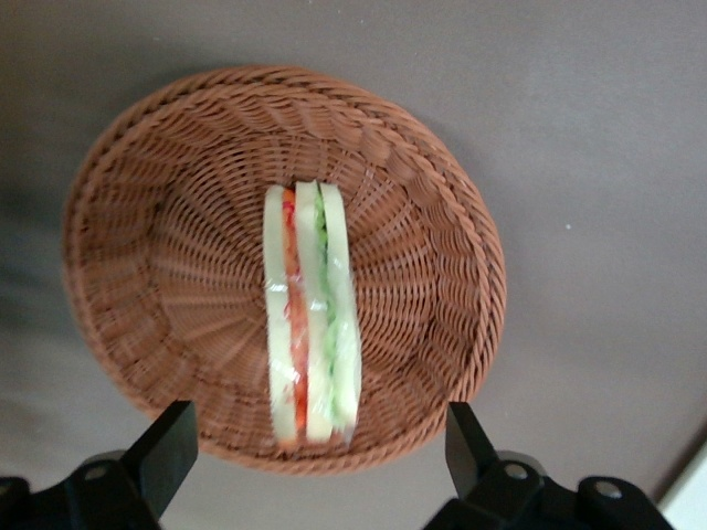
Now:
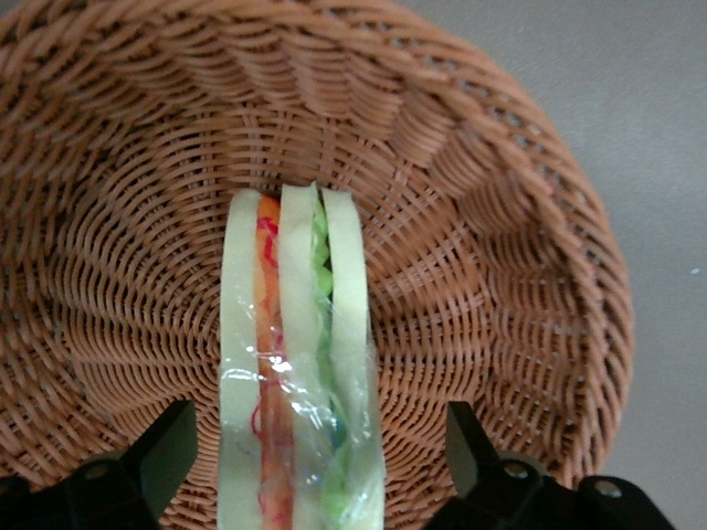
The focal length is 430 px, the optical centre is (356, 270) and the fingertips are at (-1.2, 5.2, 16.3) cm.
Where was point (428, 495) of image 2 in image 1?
[401, 387]
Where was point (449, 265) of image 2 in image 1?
[403, 228]
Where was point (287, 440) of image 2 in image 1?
[304, 319]
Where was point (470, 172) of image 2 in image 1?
[406, 171]
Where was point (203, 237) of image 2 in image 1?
[248, 216]
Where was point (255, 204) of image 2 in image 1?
[281, 194]
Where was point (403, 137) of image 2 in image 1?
[367, 150]
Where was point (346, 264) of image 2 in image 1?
[335, 227]
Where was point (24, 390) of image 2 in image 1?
[135, 321]
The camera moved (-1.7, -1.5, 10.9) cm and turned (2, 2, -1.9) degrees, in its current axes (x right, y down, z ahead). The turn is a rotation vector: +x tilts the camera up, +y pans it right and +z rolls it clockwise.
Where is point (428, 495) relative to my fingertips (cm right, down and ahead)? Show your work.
Same point in image 1: (401, 387)
Lens distortion: small
Corrected for the turn = (401, 387) rotated by (-2, -2, 1.9) degrees = (382, 404)
Parallax in y = 404 − 495 = -91 px
Pixels from centre = 404 − 270 = 134 px
Depth = (focal length × move down − pixels from centre × move ahead) ÷ parallax = (430 × (-1.5) − 134 × 10.9) ÷ (-91) = (-645 − 1460.6) ÷ (-91) = -2105.6 ÷ (-91) = 23.1 cm
Right of the camera = (x − centre x) × depth ÷ focal length = (428 − 356) × 23.1 ÷ 430 = 3.9 cm
Down from the camera = (y − centre y) × depth ÷ focal length = (495 − 270) × 23.1 ÷ 430 = 12.1 cm
From the fingertips = (right, down, depth) − fingertips = (3.9, 12.1, 23.1) − (-1.2, 5.2, 16.3) = (5.1, 6.9, 6.8) cm
Between the fingers? no
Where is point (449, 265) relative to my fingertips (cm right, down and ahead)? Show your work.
Same point in image 1: (403, 228)
Lens distortion: small
Corrected for the turn = (403, 228) rotated by (-2, -2, 1.9) degrees = (389, 245)
Parallax in x = 389 − 449 = -60 px
Pixels from centre = 389 − 356 = 33 px
Depth = (focal length × move right − pixels from centre × move ahead) ÷ parallax = (430 × (-1.7) − 33 × 10.9) ÷ (-60) = (-731 − 359.7) ÷ (-60) = -1090.7 ÷ (-60) = 18.2 cm
Right of the camera = (x − centre x) × depth ÷ focal length = (449 − 356) × 18.2 ÷ 430 = 3.9 cm
Down from the camera = (y − centre y) × depth ÷ focal length = (265 − 270) × 18.2 ÷ 430 = -0.2 cm
From the fingertips = (right, down, depth) − fingertips = (3.9, -0.2, 18.2) − (-1.2, 5.2, 16.3) = (5.1, -5.4, 1.9) cm
Between the fingers? no
